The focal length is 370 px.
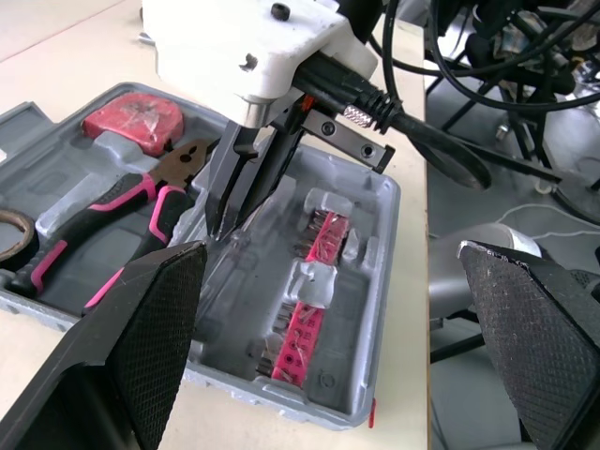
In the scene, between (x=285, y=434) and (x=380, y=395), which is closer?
(x=285, y=434)

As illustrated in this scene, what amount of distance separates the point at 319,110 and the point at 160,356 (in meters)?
0.13

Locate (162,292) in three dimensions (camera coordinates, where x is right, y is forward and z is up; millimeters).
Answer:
(-27, 72, -13)

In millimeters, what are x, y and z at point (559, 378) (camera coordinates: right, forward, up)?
(45, 64, -27)

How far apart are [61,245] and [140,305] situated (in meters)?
0.15

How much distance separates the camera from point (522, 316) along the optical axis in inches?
2.96

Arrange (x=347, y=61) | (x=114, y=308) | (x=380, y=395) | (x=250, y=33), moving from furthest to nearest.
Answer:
(x=380, y=395) → (x=347, y=61) → (x=250, y=33) → (x=114, y=308)

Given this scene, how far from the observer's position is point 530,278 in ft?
0.24

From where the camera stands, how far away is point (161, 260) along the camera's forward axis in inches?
3.12

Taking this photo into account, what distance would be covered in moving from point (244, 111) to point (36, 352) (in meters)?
0.15

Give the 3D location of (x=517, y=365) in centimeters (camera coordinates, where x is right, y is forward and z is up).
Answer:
(4.4, 7.6, -2.9)

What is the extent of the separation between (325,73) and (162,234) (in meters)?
0.13

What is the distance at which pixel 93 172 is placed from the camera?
23.9cm

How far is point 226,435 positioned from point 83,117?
22.8 cm

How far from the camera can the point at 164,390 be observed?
0.238 ft

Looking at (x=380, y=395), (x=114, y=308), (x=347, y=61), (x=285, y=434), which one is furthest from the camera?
(x=380, y=395)

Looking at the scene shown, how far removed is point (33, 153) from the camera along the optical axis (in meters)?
0.23

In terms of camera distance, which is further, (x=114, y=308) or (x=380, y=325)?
(x=380, y=325)

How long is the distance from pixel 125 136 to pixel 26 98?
0.372ft

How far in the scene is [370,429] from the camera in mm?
179

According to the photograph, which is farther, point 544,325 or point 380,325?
point 380,325

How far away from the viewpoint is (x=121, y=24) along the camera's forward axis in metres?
0.41

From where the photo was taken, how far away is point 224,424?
0.17 metres
